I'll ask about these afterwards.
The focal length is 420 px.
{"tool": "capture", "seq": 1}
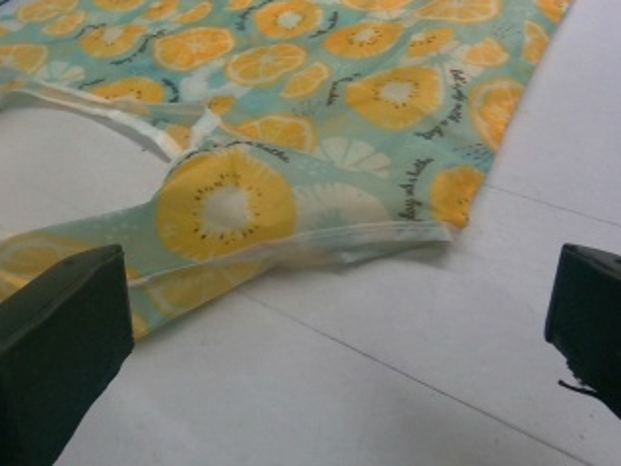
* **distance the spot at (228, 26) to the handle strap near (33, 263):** 215 millimeters
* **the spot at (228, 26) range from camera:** 282 millimeters
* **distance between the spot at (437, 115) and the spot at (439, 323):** 98 millimeters
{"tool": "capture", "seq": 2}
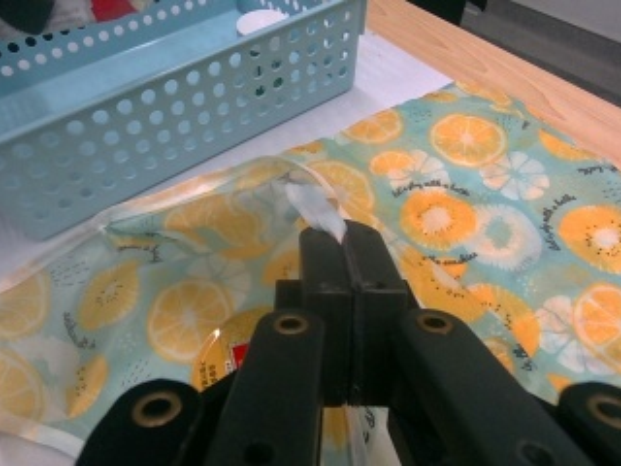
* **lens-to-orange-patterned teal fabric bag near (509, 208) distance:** 263 millimeters
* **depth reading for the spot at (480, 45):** 421 millimeters
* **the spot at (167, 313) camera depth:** 223 millimeters
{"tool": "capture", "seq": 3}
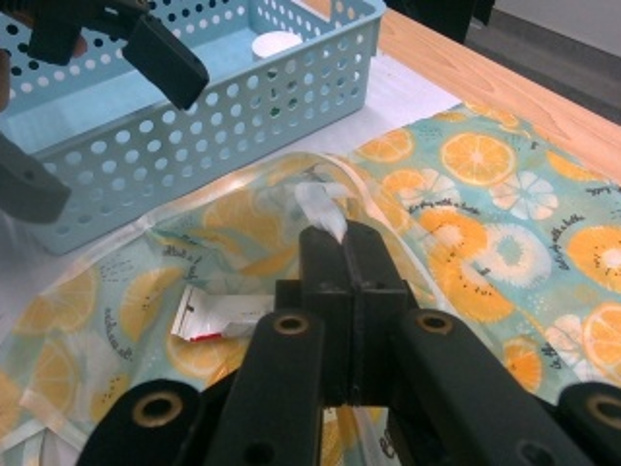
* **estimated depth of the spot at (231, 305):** 234 millimeters
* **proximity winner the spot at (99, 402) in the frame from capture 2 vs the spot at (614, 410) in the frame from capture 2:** the spot at (614, 410) in the frame from capture 2
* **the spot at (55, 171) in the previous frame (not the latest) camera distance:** 240 millimeters
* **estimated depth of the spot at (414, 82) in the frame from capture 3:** 384 millimeters
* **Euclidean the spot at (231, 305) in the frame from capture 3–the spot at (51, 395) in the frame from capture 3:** 99 millimeters
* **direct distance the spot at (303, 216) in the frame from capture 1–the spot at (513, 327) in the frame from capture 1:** 81 millimeters
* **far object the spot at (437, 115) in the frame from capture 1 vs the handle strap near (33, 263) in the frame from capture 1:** the spot at (437, 115) in the frame from capture 1
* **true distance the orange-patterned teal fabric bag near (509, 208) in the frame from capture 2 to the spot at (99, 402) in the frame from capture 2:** 254 millimeters
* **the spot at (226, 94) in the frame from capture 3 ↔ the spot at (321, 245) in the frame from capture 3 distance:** 197 millimeters
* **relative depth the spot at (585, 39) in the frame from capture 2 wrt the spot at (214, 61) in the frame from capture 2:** 1172 millimeters
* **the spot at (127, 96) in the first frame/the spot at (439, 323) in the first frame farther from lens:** the spot at (127, 96) in the first frame
